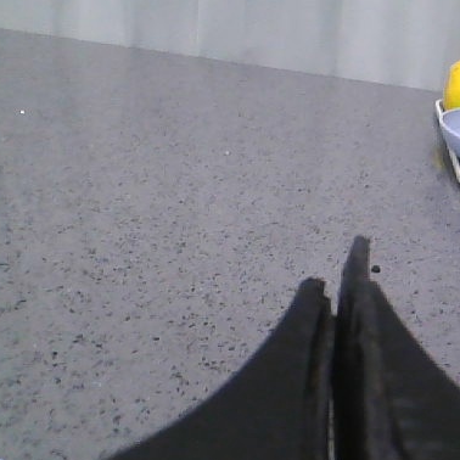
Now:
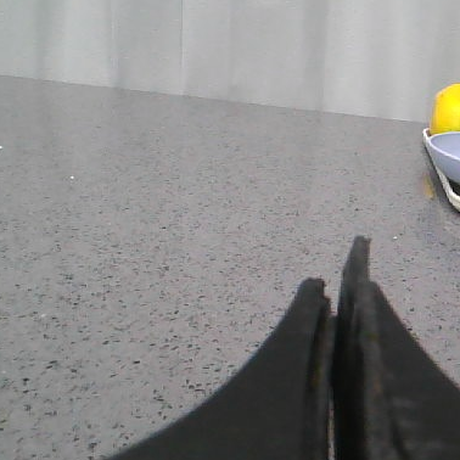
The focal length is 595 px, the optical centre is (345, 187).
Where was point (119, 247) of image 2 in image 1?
[139, 222]
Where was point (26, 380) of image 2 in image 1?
[55, 353]
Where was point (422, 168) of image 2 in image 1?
[433, 142]
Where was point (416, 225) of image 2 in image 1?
[424, 204]
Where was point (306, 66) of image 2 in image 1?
[321, 31]
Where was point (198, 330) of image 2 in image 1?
[214, 308]
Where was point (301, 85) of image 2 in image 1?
[315, 51]
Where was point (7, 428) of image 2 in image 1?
[40, 400]
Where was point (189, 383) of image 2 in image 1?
[205, 361]
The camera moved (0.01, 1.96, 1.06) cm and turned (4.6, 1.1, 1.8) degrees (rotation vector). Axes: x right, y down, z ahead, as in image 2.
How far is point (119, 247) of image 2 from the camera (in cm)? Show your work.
In image 1: (139, 222)
Lens distortion: small
Corrected for the turn = (139, 222) rotated by (-4.6, -1.1, -1.8) degrees = (126, 277)
Shift in y = 277 - 247 = 30 px
Pixels from centre = 277 - 187 = 90 px
Depth = (focal length * move down - pixels from centre * move ahead) / shift = (595 * 1.96 - 90 * 1.06) / 30 = (1166.2 - 95.4) / 30 = 1070.8 / 30 = 35.7 cm
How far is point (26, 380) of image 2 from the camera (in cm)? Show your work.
In image 1: (55, 353)
Lens distortion: small
Corrected for the turn = (55, 353) rotated by (-4.6, -1.1, -1.8) degrees = (39, 417)
Shift in y = 417 - 380 = 37 px
Pixels from centre = 417 - 187 = 230 px
Depth = (focal length * move down - pixels from centre * move ahead) / shift = (595 * 1.96 - 230 * 1.06) / 37 = (1166.2 - 243.8) / 37 = 922.4 / 37 = 24.9 cm
